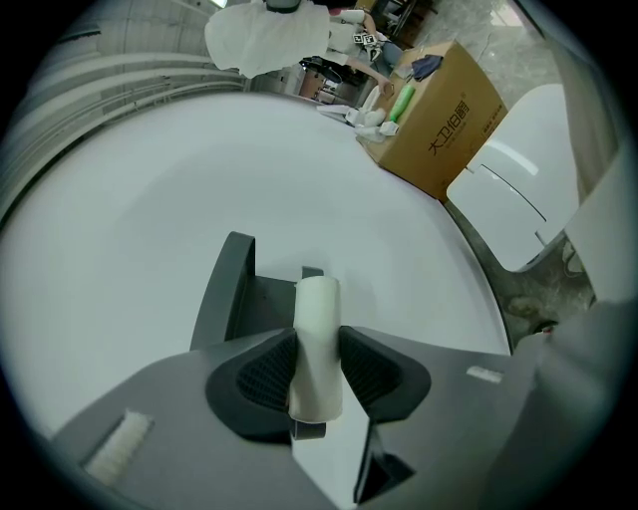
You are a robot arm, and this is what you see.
How far is the old roll at column 316, row 298 away from the spot at pixel column 411, row 211 in millimetres? Roughly is fine. Leave out the unit. Answer: 582
What is the direct line distance between the spot at pixel column 375, row 345 and the spot at pixel column 417, row 155 in millimetres? Roughly is fine. Leave out the unit. Answer: 941
In terms of depth, which comes first from the camera: the old roll at column 316, row 298 or the spot at pixel column 375, row 345? Answer: spot at pixel column 375, row 345
